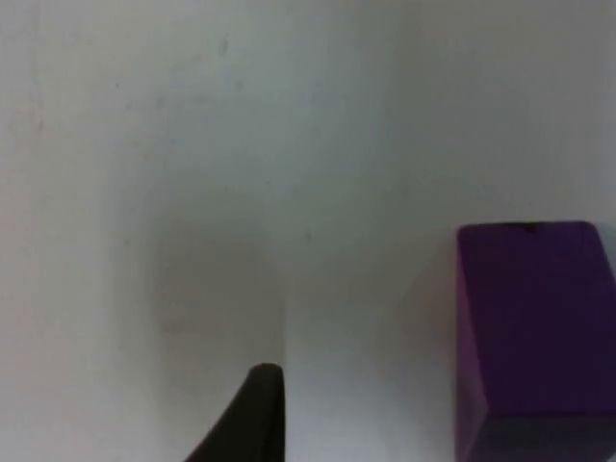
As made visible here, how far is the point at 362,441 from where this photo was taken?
13.5cm

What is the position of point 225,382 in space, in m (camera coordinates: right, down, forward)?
(-0.019, 0.031, 0.135)

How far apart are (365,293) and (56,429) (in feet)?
0.26

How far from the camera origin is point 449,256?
0.425 ft

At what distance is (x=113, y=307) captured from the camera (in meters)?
0.14

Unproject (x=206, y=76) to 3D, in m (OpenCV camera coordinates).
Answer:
(-0.022, -0.038, 0.129)

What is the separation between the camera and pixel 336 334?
133mm

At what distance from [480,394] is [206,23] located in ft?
0.31

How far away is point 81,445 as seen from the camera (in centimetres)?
13.8

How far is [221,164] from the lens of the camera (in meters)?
0.13

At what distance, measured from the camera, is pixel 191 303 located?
0.13 meters

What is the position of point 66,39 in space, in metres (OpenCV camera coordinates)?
(-0.053, -0.046, 0.130)

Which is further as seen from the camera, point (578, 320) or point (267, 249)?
point (267, 249)

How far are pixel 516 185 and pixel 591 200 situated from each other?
1.6 centimetres

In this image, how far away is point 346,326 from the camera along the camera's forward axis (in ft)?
0.43

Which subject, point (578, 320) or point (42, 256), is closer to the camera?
point (578, 320)

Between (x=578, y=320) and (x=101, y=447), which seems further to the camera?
(x=101, y=447)

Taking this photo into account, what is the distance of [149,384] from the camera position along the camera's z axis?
0.14 metres

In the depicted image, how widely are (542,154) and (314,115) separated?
50mm

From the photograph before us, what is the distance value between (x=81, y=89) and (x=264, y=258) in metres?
0.06
